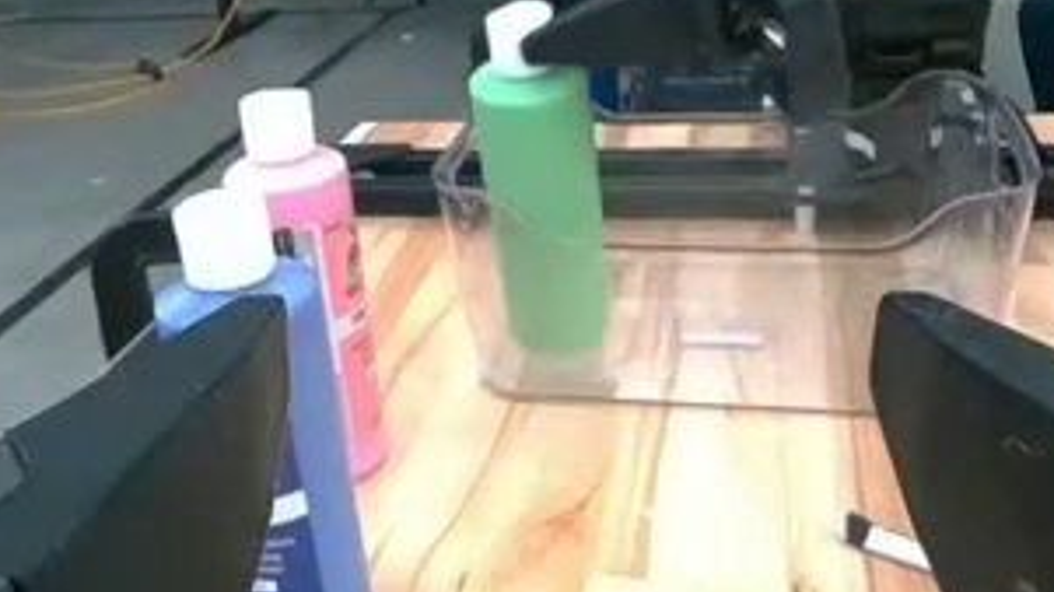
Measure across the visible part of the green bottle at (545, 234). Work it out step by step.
True size ≈ 17.7 cm
Edge pixels: (512, 1), (568, 390)
Size in the image = √((568 − 512)² + (390 − 1)²) = 393 px
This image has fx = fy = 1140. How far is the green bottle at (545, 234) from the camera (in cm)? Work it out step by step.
Depth = focal length × true size / size in the image = 1140 × 17.7 / 393 = 51.3 cm
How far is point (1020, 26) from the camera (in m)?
2.093
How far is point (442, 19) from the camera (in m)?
4.580
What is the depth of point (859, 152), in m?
0.618
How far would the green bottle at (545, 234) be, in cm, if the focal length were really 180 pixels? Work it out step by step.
Depth = focal length × true size / size in the image = 180 × 17.7 / 393 = 8.1 cm
